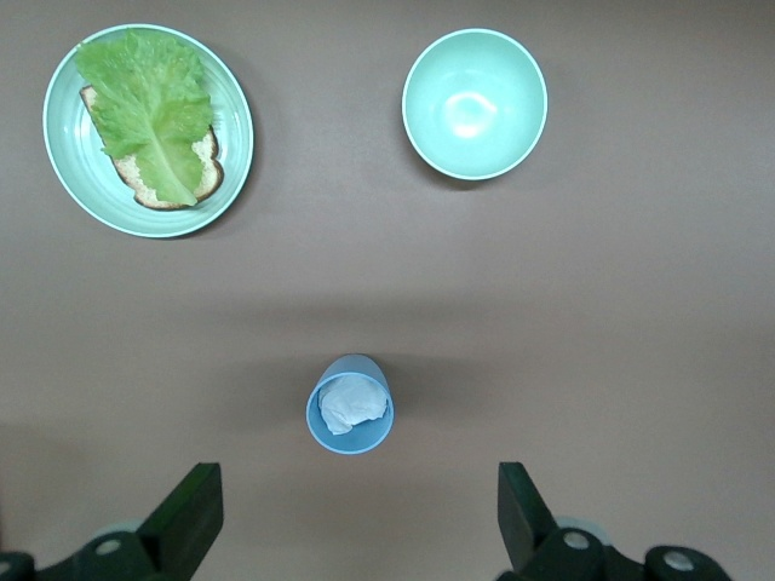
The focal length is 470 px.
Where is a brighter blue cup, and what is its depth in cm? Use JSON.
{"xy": [367, 435], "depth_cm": 45.4}
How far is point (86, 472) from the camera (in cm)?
53.4
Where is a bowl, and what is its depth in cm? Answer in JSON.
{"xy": [475, 102], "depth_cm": 47.1}
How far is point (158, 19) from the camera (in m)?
0.458
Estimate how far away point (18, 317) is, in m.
0.501
